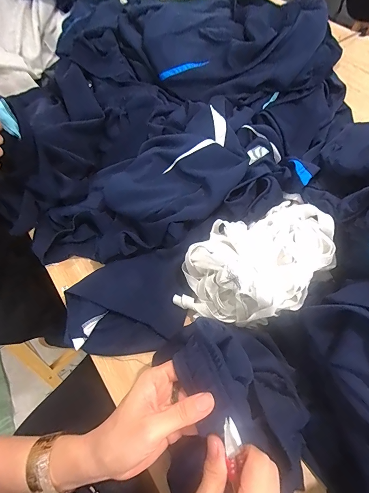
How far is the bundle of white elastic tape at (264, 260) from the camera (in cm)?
48.0
